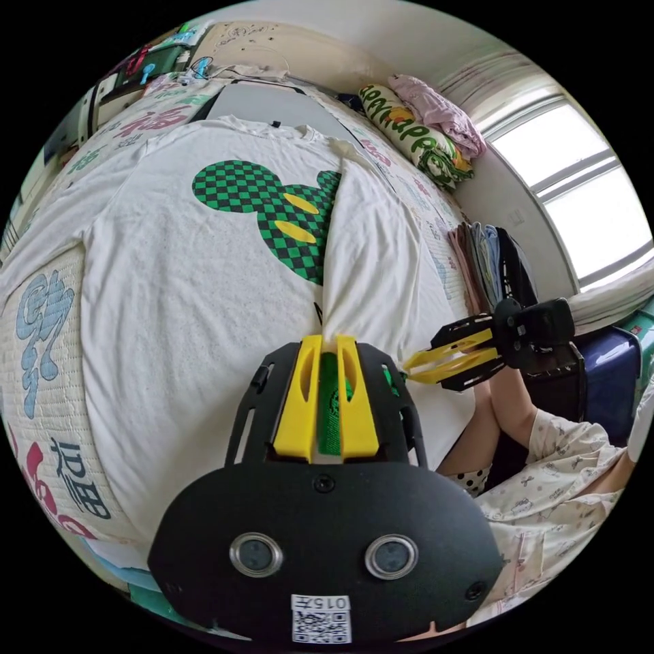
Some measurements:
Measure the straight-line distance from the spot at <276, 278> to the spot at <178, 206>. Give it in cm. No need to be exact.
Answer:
Around 20 cm.
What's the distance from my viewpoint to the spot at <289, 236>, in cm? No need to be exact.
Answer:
Around 26 cm.
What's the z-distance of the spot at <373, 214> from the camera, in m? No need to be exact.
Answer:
Around 0.37 m.
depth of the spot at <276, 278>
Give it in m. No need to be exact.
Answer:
Around 0.23 m.
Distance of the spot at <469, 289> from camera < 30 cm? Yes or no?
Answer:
No.
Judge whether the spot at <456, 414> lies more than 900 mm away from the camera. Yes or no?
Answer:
No.
